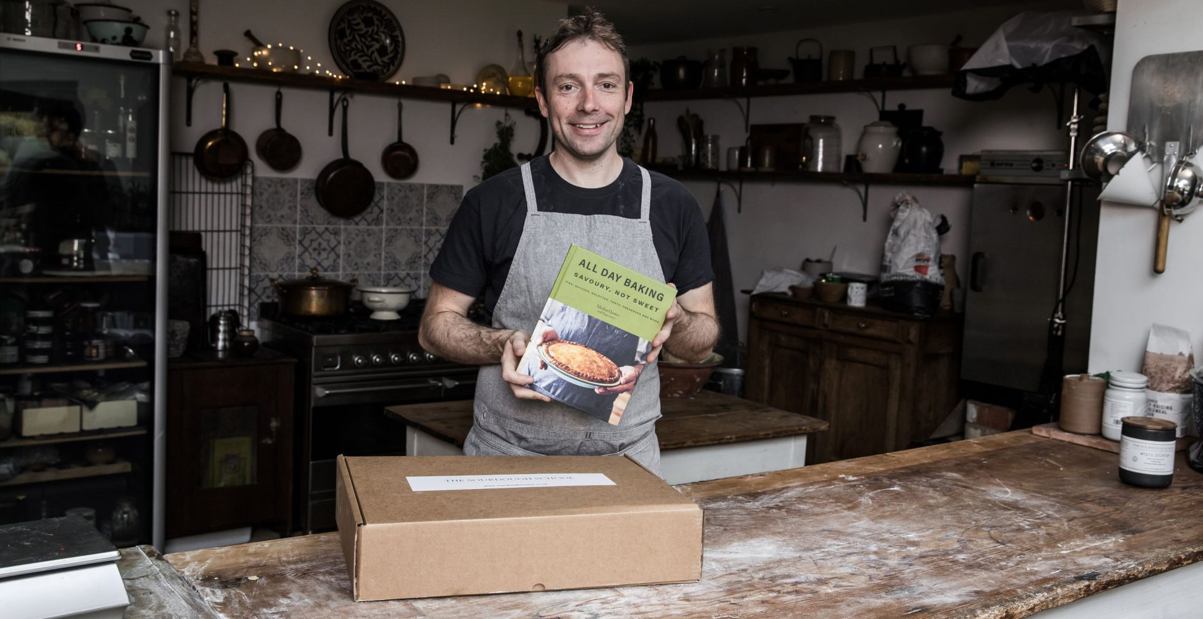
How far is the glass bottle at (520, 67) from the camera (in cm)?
521.1
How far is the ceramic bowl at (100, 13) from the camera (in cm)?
373.0
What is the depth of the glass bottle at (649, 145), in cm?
659.8
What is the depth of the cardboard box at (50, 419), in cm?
361.5
